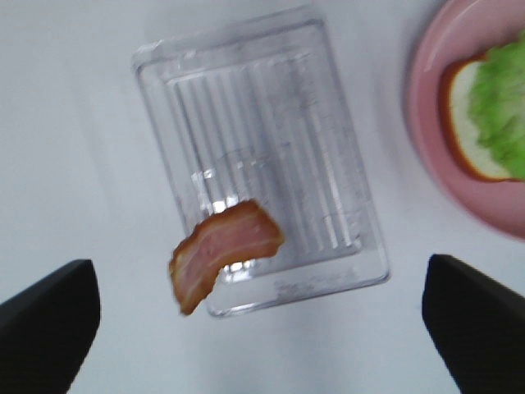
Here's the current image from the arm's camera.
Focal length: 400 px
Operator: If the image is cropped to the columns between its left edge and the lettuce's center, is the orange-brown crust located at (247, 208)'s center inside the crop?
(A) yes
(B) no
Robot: (A)
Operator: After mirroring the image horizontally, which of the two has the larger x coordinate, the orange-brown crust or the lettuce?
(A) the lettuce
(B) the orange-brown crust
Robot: (B)
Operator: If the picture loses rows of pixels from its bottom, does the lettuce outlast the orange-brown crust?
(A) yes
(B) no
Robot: (A)
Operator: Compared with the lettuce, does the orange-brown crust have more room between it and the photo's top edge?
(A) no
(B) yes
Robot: (B)
